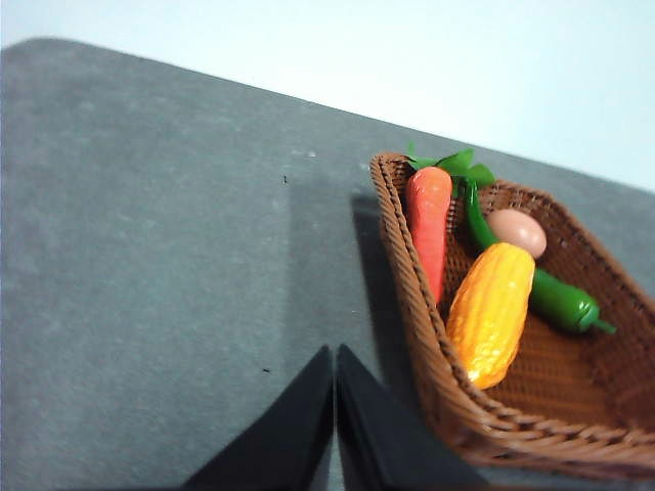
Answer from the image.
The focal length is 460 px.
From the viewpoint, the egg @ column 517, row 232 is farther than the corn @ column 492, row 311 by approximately 132mm.
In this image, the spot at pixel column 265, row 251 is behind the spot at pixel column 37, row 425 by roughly 157mm.
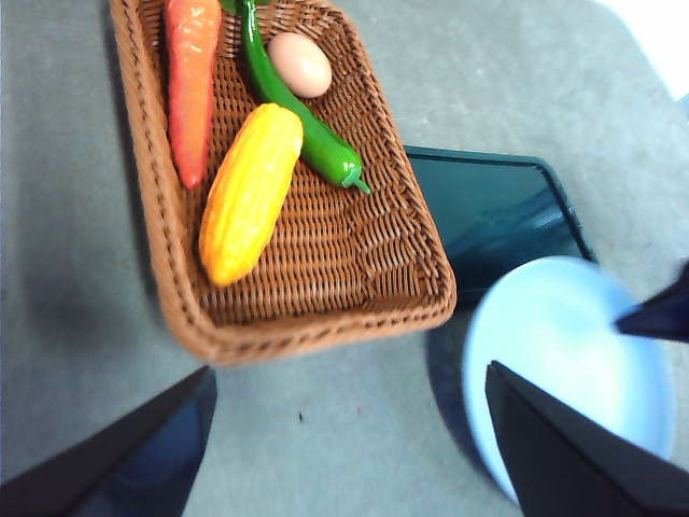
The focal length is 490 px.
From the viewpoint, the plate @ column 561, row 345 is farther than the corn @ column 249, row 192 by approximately 136mm.
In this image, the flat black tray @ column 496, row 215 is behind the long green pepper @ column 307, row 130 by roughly 129mm.
